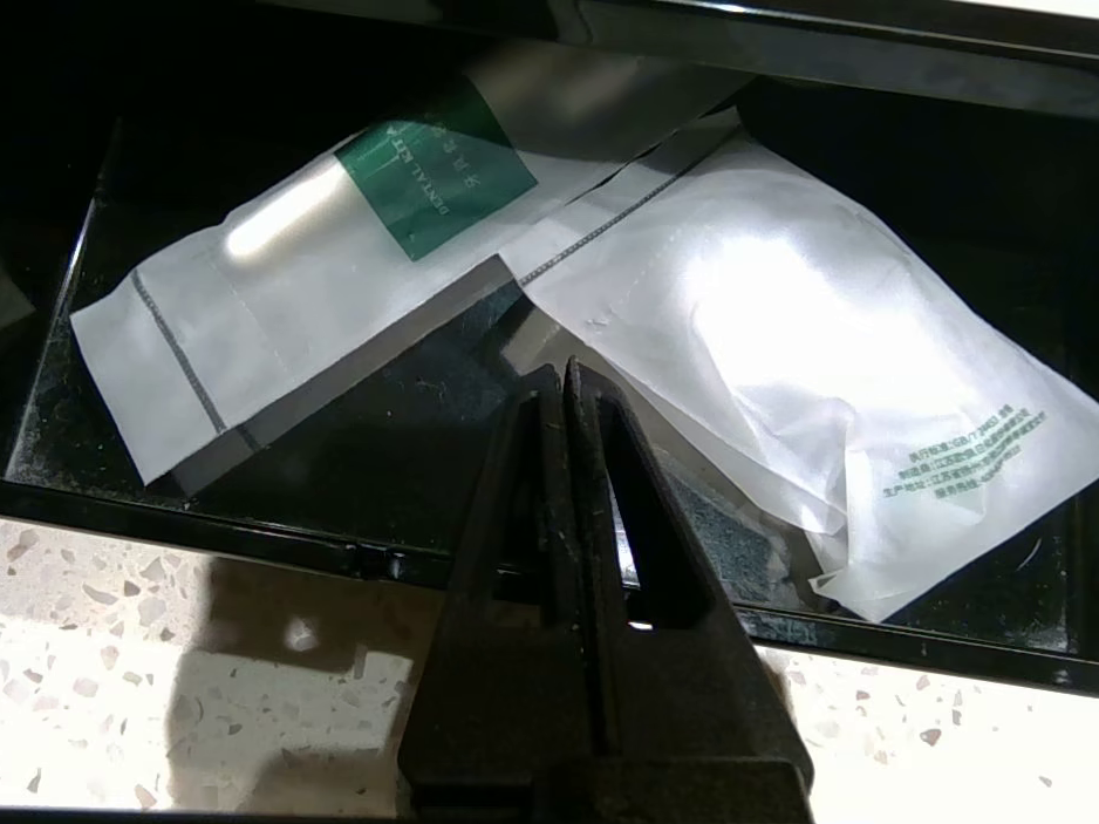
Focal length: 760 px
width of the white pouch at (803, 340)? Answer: 2.0 in
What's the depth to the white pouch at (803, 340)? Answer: 4.8 in
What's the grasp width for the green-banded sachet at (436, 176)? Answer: 1.1 in
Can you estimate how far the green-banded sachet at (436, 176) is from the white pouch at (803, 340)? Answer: 2.8 in
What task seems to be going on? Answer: Picking up or placing packets in a black tray
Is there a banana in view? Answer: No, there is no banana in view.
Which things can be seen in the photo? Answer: Two white packets, a glossy black tray, a black gripper, a speckled surface
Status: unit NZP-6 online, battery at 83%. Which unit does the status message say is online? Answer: NZP-6
